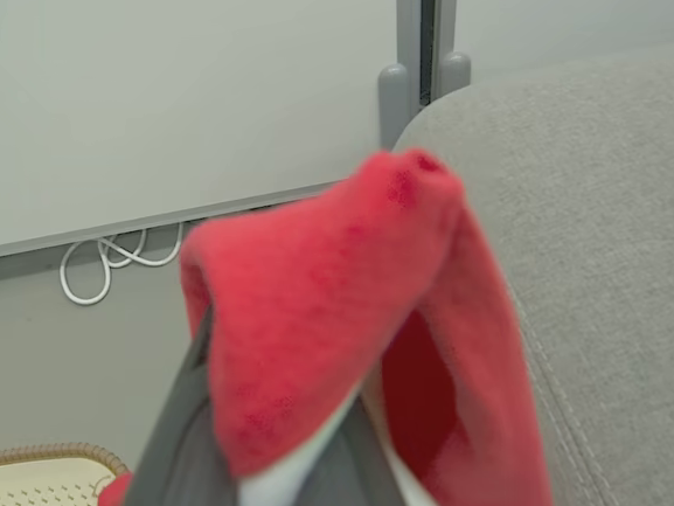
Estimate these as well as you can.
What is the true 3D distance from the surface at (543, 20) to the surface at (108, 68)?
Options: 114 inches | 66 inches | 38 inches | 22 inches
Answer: 22 inches
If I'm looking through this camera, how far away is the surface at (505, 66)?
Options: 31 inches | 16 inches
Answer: 31 inches
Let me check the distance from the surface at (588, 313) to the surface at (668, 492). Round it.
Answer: 3 inches.
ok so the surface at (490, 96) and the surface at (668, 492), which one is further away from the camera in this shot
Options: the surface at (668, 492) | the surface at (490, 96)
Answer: the surface at (490, 96)
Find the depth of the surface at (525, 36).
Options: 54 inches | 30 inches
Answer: 30 inches
